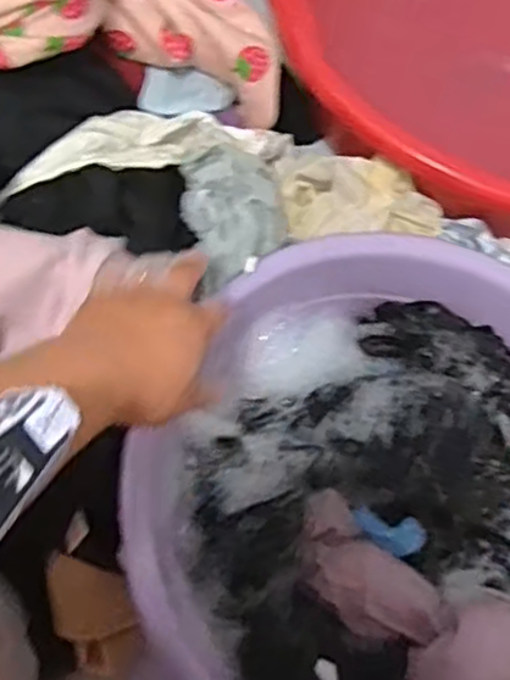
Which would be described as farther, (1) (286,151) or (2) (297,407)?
(1) (286,151)

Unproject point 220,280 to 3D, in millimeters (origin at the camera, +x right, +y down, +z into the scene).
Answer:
(-28, -48, 629)

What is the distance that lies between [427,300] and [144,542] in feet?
1.05

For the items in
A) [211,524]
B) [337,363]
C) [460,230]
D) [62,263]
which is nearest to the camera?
[62,263]

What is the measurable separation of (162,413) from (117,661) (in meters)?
0.37

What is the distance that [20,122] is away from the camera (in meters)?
0.64

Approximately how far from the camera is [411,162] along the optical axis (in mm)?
770

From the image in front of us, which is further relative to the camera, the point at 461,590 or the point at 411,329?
the point at 411,329

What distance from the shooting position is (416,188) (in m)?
0.79

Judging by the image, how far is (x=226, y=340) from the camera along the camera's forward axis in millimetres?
685

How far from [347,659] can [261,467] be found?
14.8 centimetres

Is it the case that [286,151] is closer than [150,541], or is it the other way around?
[150,541]

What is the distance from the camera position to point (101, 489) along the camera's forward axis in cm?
61.3

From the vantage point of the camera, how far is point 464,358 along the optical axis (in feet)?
2.31

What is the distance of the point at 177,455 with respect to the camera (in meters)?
0.64

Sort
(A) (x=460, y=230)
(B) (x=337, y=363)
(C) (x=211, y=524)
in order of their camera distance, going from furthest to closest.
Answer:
1. (A) (x=460, y=230)
2. (B) (x=337, y=363)
3. (C) (x=211, y=524)

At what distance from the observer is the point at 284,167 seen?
852 millimetres

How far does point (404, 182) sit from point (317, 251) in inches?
5.96

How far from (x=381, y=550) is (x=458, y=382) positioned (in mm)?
158

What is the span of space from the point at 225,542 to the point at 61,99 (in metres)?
0.39

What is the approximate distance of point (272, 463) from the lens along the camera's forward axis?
0.67 meters

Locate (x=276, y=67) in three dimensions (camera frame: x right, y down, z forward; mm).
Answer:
(22, -271, 756)

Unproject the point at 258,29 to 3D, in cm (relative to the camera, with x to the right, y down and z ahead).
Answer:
(0.4, -31.8, 77.2)
